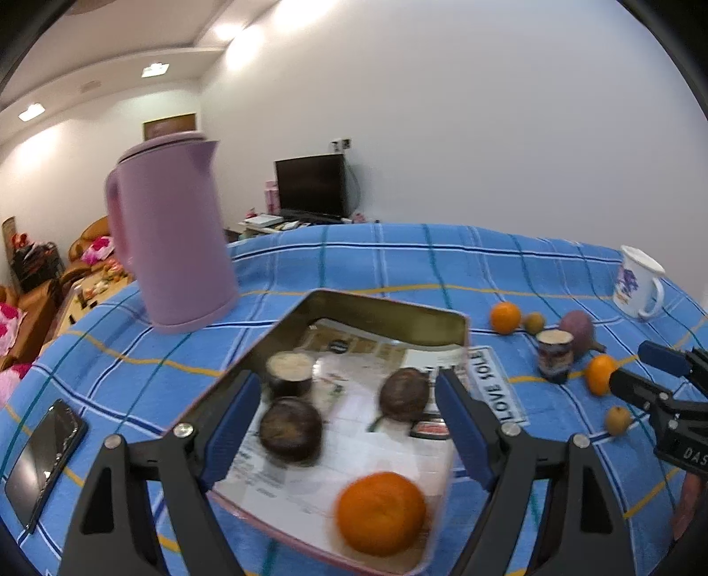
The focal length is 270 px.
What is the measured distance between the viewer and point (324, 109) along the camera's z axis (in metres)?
1.633

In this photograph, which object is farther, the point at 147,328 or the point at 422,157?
the point at 422,157

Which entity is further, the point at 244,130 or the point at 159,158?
the point at 244,130

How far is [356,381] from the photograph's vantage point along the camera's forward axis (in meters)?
0.217

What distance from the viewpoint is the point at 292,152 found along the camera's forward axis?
6.682 feet

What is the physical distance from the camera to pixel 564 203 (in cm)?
90.8

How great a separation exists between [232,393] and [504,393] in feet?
0.665

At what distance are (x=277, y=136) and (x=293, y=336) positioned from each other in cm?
247.6

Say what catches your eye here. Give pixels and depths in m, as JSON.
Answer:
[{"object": "blue checked cloth", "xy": [398, 262], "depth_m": 0.364}, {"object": "tin tray", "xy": [390, 310], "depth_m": 0.243}]

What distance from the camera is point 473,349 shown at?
9.46 inches

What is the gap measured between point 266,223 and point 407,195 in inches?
46.36

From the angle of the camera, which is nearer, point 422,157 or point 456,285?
point 456,285

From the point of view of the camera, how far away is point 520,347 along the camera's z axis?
0.239m

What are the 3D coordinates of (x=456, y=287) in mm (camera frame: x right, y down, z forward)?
(142, -21, 331)

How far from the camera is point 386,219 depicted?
1701 mm

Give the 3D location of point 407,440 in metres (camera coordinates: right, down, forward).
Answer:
(0.041, 0.093, 0.164)

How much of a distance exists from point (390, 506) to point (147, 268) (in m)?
0.321

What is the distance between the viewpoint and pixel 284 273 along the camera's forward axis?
1.244 ft
